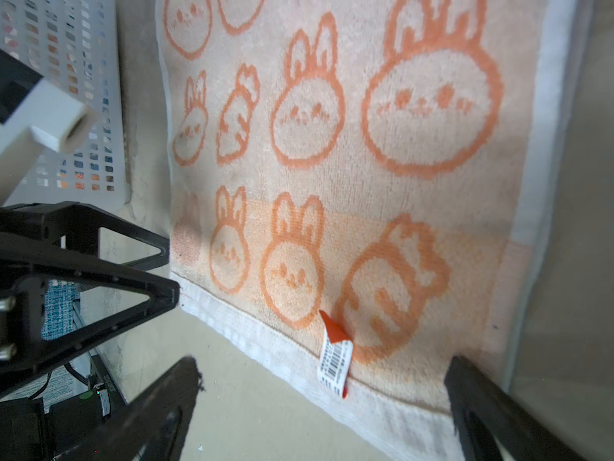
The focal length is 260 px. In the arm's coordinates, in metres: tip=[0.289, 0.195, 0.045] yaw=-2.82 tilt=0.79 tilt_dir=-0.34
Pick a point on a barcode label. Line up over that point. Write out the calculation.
Barcode label: at (336, 352)
Spot straight below the gripper: (364, 342)
Gap right in the image ≈ -0.015 m
Gap up in the image ≈ -0.009 m
Image right, in the arm's axes = (cos(yaw), sin(yaw)) = (cos(-2.82), sin(-2.82)) = (-0.949, -0.316)
Image up, in the arm's axes = (-sin(yaw), cos(yaw)) = (0.316, -0.949)
Move = gap right × image right + gap up × image up = -0.015 × (-0.949, -0.316) + (-0.009) × (0.316, -0.949) = (0.011, 0.013) m
Goal = tip + move = (0.289, 0.195) + (0.011, 0.013) = (0.300, 0.208) m
Length of the move = √(0.011² + 0.013²) = 0.017 m
Lined up to begin with (within 0.02 m)? 0.017 < 0.02, so yes
